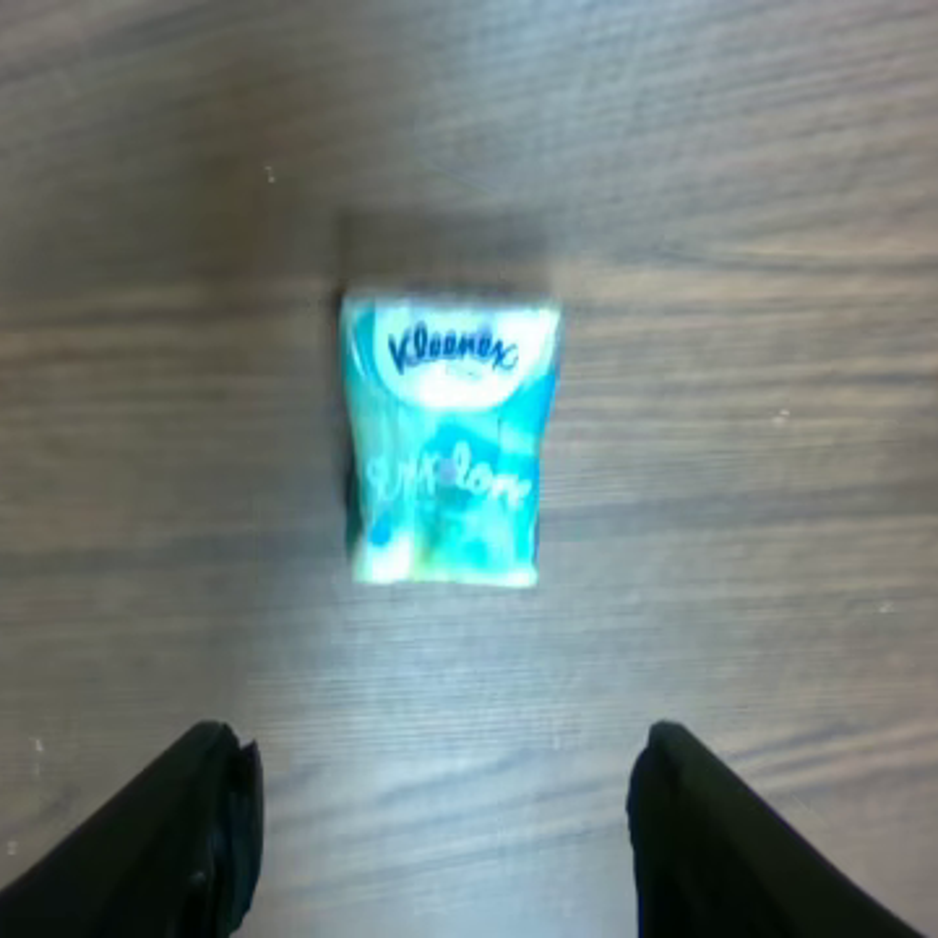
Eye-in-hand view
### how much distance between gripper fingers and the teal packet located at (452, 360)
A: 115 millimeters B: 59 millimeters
A: 115 millimeters

